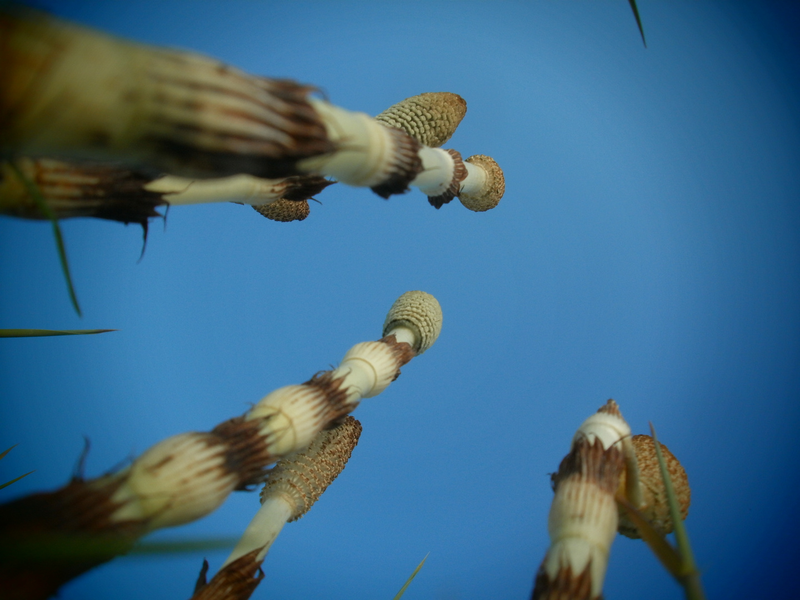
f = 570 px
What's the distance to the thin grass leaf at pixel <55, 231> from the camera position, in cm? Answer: The camera sees the thin grass leaf at pixel <55, 231> at a depth of 14.4 centimetres.
